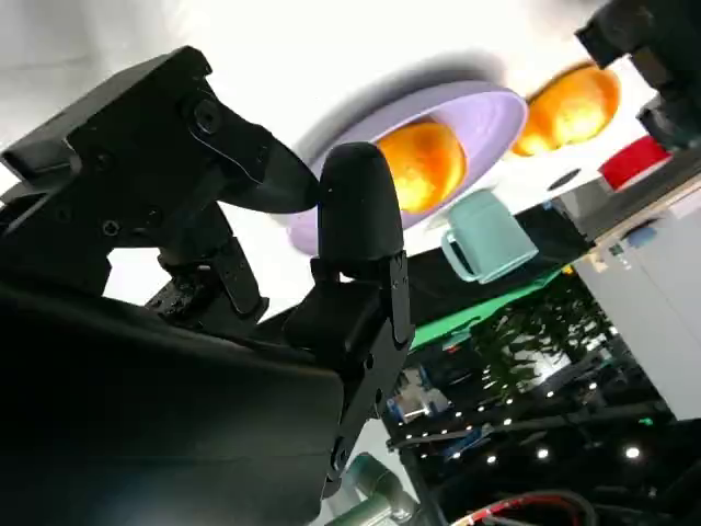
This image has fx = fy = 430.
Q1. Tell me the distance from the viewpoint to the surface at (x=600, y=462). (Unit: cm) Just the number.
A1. 329.8

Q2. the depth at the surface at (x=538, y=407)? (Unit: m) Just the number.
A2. 3.689

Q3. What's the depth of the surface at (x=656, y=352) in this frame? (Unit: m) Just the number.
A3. 2.424

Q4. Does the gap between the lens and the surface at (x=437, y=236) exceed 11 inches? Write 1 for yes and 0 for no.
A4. 1

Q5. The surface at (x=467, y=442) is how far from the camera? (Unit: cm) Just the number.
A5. 385.7

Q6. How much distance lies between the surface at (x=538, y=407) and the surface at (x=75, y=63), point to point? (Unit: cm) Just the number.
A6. 413.9

